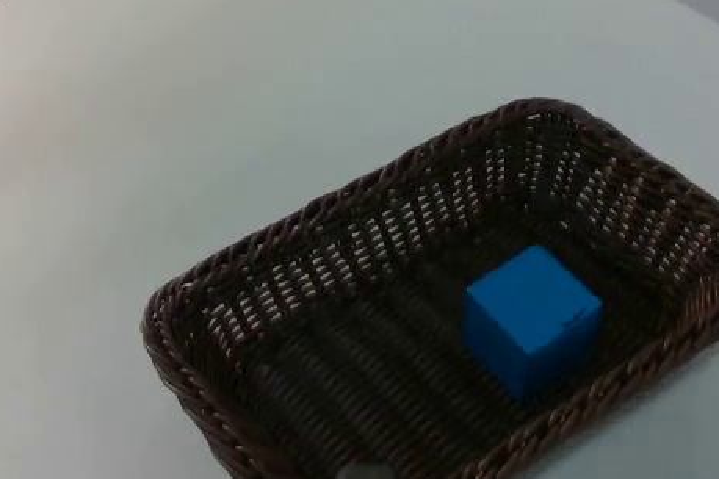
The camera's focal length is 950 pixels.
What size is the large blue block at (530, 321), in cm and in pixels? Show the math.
Actual span ≈ 7.3 cm
Edges: (486, 275), (575, 369)
Span in pixels = √((575 − 486)² + (369 − 275)²) = 129 px
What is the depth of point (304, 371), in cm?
53.2
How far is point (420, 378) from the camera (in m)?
0.526
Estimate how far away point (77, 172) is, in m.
0.660
